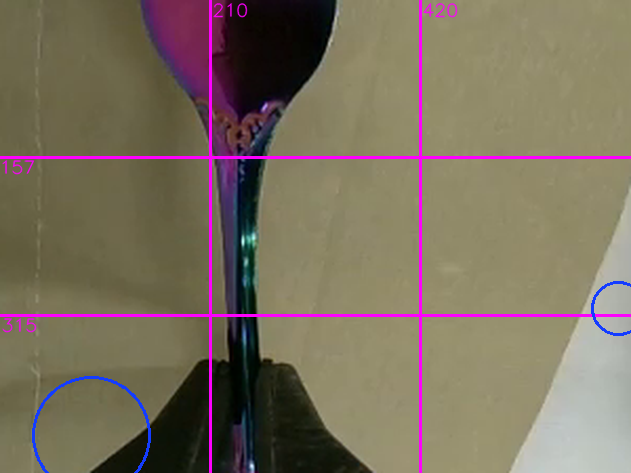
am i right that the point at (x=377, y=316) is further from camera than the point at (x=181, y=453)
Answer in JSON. {"answer": true}
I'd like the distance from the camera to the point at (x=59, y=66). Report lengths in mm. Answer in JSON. {"answer_mm": 132}
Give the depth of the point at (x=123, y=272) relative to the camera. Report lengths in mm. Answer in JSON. {"answer_mm": 152}
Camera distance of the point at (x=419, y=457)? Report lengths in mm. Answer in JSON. {"answer_mm": 187}
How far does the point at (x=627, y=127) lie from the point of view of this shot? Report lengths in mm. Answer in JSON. {"answer_mm": 152}
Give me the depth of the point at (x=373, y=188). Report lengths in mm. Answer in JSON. {"answer_mm": 151}
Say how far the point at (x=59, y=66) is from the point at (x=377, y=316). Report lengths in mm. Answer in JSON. {"answer_mm": 76}
